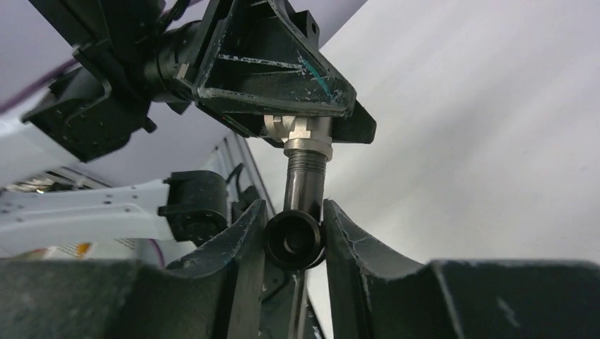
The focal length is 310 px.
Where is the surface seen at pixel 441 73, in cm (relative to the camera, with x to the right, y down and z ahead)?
(18.3, -12.4, 38.7)

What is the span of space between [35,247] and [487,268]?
17.98 inches

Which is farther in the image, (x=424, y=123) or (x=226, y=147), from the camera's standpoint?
(x=226, y=147)

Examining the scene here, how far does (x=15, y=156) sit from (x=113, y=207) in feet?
0.353

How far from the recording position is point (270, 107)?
151mm

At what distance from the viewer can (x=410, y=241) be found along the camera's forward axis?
312 millimetres

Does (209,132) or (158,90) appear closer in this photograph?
(158,90)

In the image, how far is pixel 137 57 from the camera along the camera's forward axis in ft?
0.731

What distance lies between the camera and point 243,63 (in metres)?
0.162

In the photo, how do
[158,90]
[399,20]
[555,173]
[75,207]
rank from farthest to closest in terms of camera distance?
[399,20] → [75,207] → [555,173] → [158,90]

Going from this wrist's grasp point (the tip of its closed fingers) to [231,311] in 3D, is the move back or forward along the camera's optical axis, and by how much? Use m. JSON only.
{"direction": "back", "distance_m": 0.092}

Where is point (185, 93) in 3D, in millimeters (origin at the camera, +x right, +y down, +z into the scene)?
(-85, -58, 228)

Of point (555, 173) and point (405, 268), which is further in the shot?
point (555, 173)

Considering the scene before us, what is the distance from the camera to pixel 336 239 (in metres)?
0.094

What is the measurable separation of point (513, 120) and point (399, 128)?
0.122 m

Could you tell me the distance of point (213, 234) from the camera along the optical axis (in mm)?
365

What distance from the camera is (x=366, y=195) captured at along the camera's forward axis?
1.221ft

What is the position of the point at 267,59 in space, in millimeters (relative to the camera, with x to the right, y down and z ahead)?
(-17, -59, 162)

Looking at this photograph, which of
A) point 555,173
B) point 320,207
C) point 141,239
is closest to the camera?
point 320,207

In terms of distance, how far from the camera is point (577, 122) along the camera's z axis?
0.267 metres

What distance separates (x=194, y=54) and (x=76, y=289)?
0.527 ft

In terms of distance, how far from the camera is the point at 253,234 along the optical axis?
0.319 feet

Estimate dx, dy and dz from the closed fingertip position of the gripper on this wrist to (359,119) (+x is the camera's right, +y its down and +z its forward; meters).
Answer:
(0.034, -0.044, 0.014)

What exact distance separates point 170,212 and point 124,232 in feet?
0.211

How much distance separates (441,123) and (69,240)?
0.452m

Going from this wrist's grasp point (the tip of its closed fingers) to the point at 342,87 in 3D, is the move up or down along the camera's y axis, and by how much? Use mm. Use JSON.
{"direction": "up", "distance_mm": 55}

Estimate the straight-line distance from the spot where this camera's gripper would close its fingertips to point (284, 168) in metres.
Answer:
0.355
